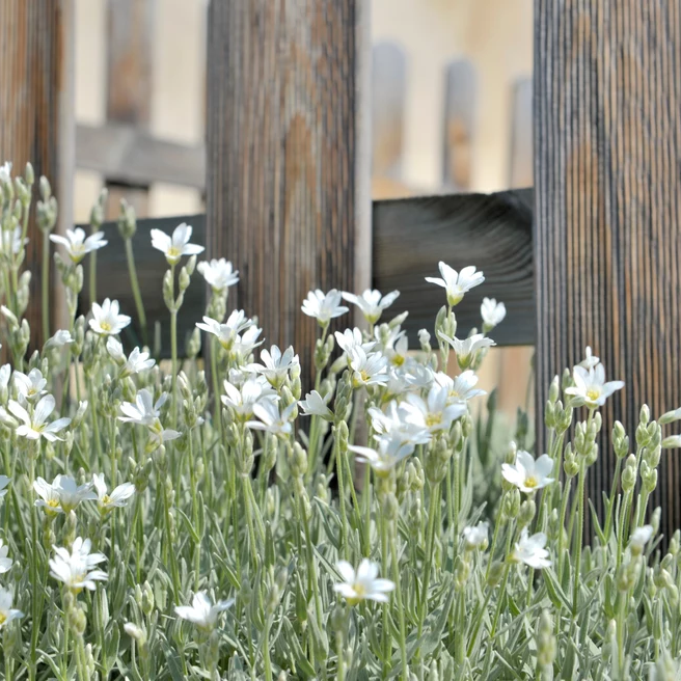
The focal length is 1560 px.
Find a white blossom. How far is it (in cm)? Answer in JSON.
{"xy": [361, 582], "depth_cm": 40.5}
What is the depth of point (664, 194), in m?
0.549
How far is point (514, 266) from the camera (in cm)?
58.1
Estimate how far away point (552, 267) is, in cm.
55.8
